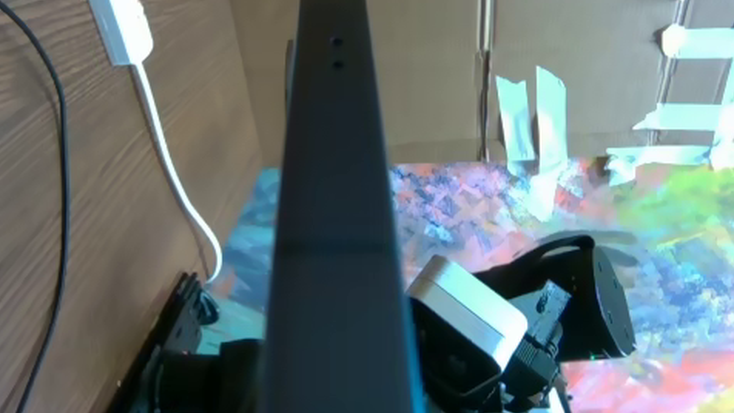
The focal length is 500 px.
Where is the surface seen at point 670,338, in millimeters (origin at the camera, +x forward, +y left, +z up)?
(1220, -705, -307)

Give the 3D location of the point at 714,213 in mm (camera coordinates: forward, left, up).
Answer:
(1029, -688, -13)

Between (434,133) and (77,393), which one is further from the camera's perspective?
(434,133)

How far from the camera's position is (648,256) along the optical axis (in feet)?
3.593

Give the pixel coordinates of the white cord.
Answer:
(165, 159)

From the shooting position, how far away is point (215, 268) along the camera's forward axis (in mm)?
741

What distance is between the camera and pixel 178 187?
629 millimetres

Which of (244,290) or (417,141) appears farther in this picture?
(244,290)

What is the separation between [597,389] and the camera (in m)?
1.331

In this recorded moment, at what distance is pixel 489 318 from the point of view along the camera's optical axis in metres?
0.187

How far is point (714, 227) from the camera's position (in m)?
1.048

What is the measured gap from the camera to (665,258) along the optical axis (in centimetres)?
109.6

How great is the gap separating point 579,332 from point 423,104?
2.357ft

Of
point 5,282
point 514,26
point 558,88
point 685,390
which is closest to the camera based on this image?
point 5,282

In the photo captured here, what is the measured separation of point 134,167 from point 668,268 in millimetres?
1080

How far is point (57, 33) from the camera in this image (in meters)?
0.421

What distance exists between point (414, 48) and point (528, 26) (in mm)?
192

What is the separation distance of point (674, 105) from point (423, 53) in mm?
457
